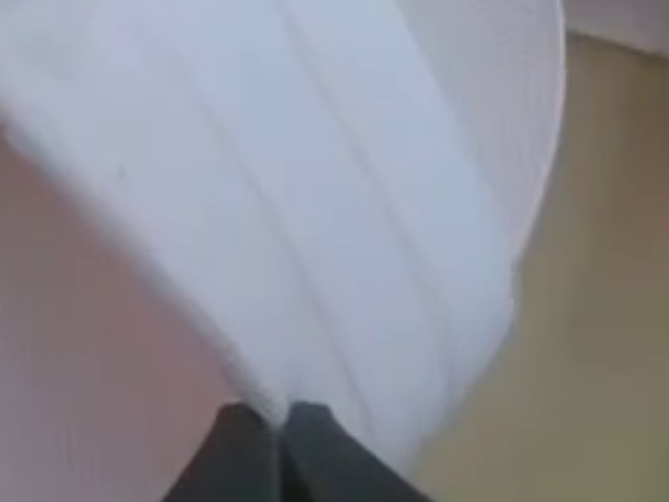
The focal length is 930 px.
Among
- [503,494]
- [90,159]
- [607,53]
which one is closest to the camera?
[90,159]

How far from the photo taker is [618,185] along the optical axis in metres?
0.339

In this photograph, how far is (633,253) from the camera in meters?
0.337

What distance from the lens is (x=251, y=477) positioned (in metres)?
0.084

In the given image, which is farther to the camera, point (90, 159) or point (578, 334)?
point (578, 334)

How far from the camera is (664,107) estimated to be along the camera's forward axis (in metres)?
0.355

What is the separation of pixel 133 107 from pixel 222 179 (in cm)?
1.5

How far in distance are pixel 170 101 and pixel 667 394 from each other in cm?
25.8

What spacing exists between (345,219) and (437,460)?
0.540 feet

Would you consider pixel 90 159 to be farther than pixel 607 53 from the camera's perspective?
No

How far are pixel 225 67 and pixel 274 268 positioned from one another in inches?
1.18

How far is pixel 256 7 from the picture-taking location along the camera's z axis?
0.141 metres

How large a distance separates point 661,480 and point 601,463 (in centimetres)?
2.6

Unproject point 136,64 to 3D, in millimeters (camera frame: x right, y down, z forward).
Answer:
(-27, -25, 125)

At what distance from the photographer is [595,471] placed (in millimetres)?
315

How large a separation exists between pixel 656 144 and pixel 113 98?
0.270 meters

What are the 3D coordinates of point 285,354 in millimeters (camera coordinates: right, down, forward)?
(-7, 14, 124)

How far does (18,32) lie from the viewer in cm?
11.9

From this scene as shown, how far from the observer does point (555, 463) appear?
0.308 m

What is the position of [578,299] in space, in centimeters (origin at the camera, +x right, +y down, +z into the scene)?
(7.9, 1.7, 32.3)

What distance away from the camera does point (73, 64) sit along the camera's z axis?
0.119 m

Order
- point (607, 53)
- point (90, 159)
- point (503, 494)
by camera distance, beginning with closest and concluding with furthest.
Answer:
point (90, 159), point (503, 494), point (607, 53)

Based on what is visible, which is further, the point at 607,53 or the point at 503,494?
the point at 607,53
